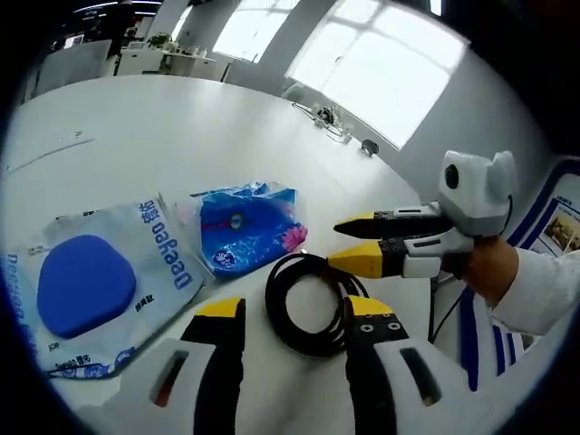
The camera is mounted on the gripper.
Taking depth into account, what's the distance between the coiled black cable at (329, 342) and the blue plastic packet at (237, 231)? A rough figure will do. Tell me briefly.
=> Best guess: 14cm.
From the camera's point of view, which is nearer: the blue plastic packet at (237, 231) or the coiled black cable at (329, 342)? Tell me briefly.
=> The coiled black cable is closest.
